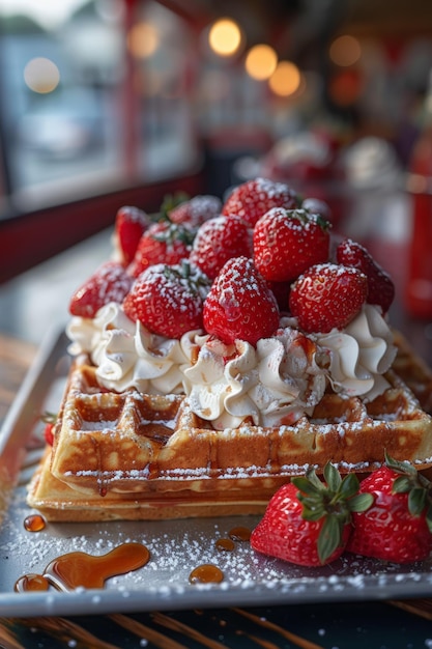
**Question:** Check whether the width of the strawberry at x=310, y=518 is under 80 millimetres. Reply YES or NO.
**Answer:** YES.

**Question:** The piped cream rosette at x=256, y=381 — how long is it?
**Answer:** About 54 millimetres.

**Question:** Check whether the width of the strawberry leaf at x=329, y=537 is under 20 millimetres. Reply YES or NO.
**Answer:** YES.

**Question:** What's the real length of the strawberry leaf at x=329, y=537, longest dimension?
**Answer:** It measures roughly 17 millimetres.

